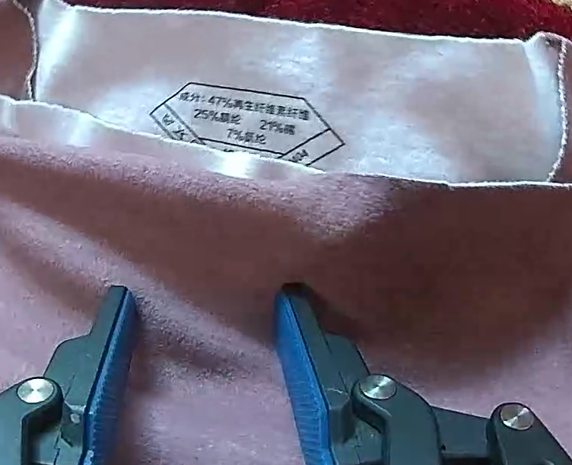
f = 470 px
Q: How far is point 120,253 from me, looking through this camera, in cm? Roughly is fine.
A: approx. 12 centimeters
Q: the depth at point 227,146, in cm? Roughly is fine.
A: approx. 13 centimeters
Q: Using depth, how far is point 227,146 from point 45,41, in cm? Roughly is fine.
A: approx. 8 centimeters
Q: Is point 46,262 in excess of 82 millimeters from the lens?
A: yes
